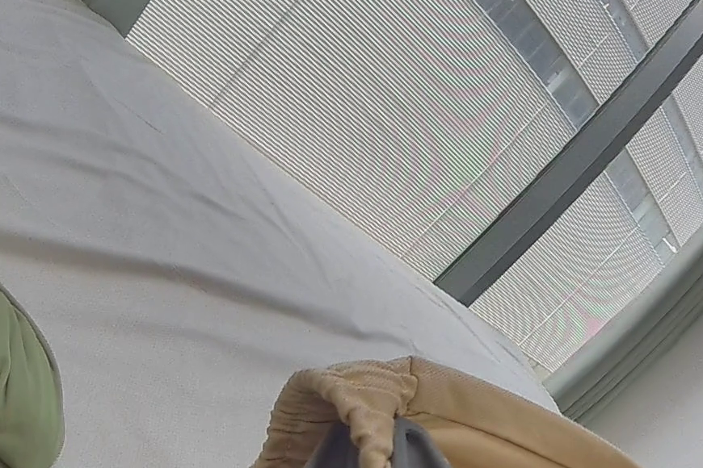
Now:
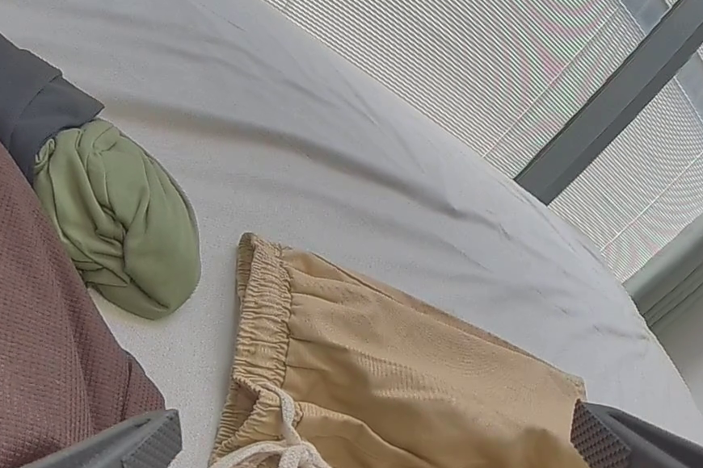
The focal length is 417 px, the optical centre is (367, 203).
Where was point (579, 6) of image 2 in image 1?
[513, 99]
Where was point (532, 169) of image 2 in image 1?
[464, 259]
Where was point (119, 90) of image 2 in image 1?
[5, 222]
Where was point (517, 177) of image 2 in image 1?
[443, 274]
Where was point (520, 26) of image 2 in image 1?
[452, 123]
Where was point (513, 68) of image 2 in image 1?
[444, 164]
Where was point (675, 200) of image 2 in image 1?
[606, 288]
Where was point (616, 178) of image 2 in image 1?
[546, 270]
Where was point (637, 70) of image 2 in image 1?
[567, 165]
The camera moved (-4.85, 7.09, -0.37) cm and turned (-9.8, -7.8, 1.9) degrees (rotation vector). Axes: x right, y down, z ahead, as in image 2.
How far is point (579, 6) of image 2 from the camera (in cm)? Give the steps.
In image 1: (513, 99)
Lens distortion: too large to triangulate
Depth ≈ 116.5 cm
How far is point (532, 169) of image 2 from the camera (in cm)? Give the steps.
In image 1: (464, 259)
Lens distortion: too large to triangulate
Depth ≈ 146.0 cm
